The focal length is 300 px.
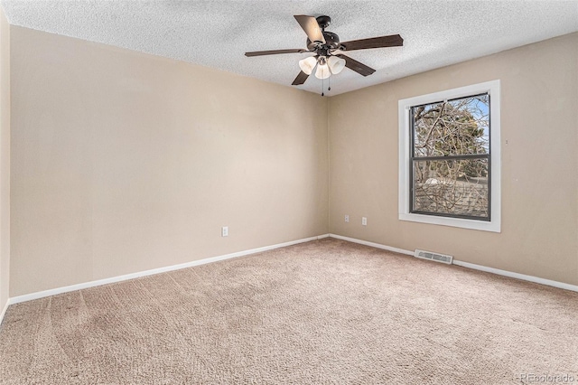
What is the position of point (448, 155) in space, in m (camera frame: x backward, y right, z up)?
(-3.80, 2.02, 0.46)

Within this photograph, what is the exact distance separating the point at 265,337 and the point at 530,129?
3.24 m

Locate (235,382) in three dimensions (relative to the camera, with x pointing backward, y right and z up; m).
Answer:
(-1.62, -0.29, -1.03)

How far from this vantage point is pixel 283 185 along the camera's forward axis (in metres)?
4.59

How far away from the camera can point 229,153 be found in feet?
13.0

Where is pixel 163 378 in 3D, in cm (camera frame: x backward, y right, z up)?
(-166, -70, -102)

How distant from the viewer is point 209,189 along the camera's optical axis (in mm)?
3789

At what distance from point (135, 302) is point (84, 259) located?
0.79 m

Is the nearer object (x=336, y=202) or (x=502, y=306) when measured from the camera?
(x=502, y=306)

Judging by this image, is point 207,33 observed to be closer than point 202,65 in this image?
Yes

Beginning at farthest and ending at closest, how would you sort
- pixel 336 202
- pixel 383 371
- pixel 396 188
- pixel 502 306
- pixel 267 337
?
pixel 336 202 > pixel 396 188 > pixel 502 306 > pixel 267 337 > pixel 383 371

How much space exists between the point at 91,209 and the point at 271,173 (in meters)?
2.28

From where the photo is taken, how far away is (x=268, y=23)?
2.59m

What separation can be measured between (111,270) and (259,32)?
2.78 m

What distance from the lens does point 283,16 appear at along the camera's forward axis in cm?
248

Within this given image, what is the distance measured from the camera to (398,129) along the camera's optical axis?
4.18 meters

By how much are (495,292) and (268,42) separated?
3236mm

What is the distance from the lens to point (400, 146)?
4.16 m

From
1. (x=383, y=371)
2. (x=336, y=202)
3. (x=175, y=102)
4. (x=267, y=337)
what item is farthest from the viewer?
(x=336, y=202)

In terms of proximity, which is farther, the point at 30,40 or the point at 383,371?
the point at 30,40

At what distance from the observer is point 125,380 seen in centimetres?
164

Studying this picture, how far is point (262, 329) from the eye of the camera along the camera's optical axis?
85.5 inches

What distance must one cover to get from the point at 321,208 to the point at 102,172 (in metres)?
3.27
